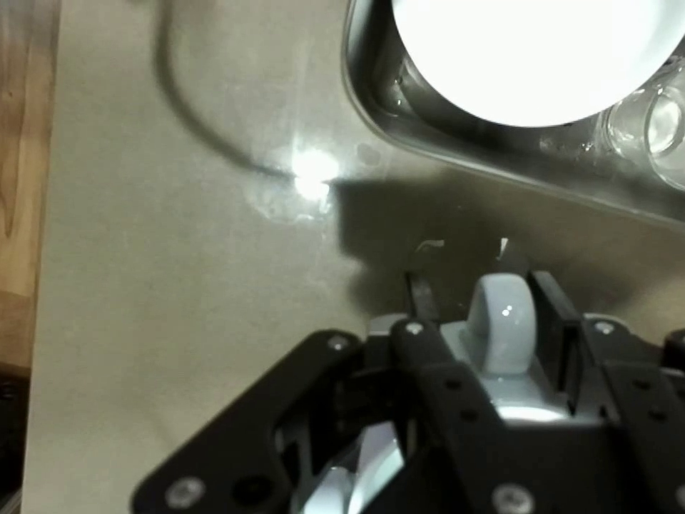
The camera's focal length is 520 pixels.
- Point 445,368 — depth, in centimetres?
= 10
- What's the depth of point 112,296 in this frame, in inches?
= 9
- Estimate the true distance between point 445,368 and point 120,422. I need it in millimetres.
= 187
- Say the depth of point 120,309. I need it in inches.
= 9
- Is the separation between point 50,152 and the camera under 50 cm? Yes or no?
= Yes.
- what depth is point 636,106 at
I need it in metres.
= 0.32
